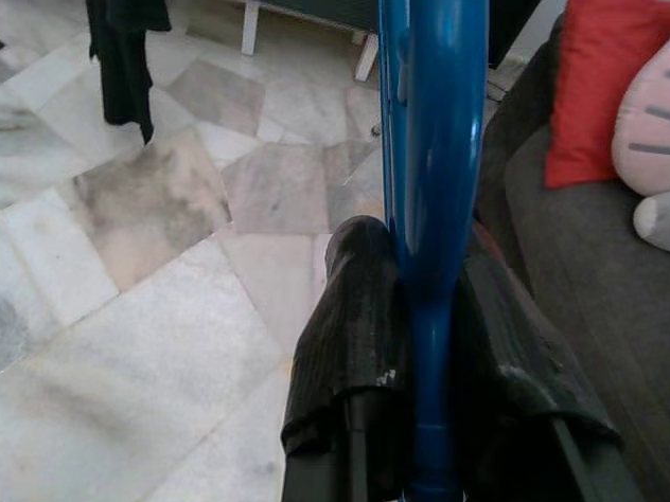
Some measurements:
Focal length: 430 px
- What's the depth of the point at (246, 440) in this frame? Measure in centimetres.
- about 72.8 cm
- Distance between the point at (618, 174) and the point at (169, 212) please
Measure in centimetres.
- about 86.7 cm
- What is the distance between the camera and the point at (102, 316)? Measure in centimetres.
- about 78.3 cm
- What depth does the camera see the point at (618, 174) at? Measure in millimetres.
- about 704 mm
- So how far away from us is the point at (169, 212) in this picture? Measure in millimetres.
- about 941 mm
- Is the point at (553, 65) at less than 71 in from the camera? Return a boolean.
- true
